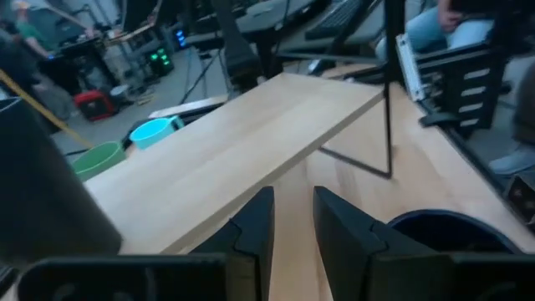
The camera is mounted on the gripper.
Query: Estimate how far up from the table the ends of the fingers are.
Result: 22.3 cm
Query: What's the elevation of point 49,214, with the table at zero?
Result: 20.8 cm
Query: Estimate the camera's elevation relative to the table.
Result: 30.2 cm
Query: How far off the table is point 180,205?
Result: 14.6 cm
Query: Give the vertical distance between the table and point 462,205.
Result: 0.0 cm
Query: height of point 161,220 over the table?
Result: 14.5 cm
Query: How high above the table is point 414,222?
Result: 8.2 cm
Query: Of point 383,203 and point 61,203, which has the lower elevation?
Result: Point 383,203
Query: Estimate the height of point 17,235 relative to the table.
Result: 20.7 cm
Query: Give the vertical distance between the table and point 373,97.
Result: 14.7 cm
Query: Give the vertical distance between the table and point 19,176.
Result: 23.9 cm
